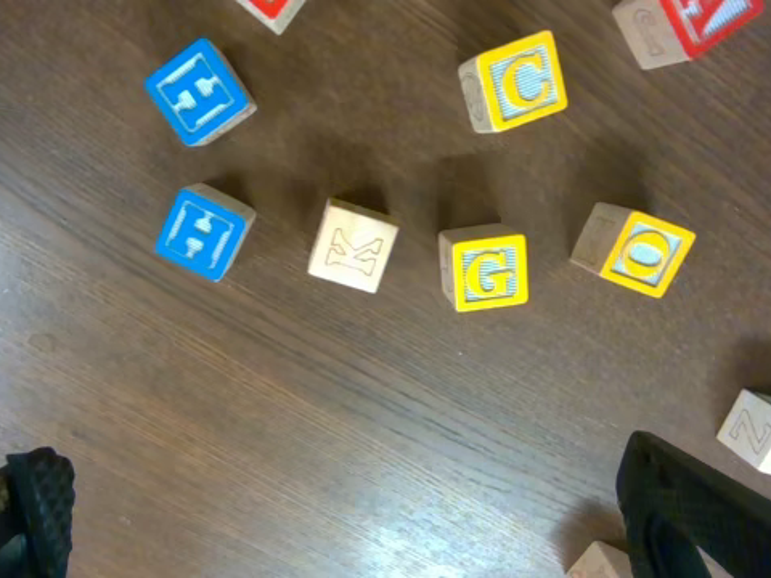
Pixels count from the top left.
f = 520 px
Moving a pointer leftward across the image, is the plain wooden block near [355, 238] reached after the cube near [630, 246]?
yes
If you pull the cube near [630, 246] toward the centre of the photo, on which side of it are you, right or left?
left
